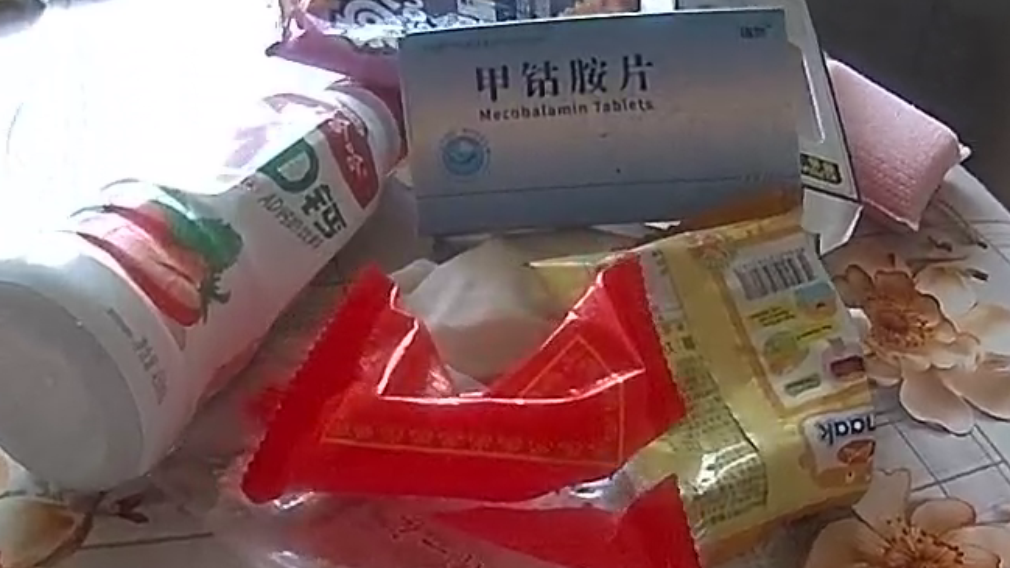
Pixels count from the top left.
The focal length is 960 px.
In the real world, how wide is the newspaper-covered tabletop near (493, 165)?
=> Not in this picture
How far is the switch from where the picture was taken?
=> Can't see any switch
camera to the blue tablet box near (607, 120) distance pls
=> 0.302 m
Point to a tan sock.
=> Tan sock not found
